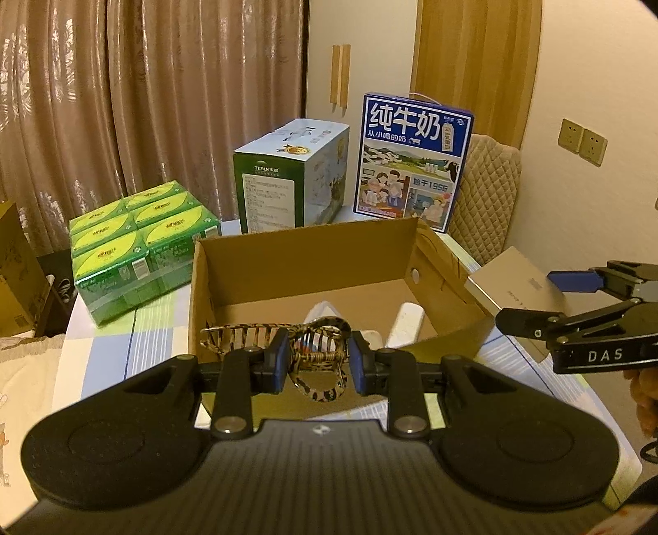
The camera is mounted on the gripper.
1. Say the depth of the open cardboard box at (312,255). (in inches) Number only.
17.6
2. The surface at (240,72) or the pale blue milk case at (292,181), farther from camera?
surface at (240,72)
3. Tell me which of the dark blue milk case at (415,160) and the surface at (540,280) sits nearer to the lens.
surface at (540,280)
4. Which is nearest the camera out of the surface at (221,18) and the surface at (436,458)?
surface at (436,458)
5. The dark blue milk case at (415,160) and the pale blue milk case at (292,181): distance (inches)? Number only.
11.5
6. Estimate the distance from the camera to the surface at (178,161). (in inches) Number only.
49.9
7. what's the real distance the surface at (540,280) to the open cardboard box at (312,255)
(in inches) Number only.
12.1
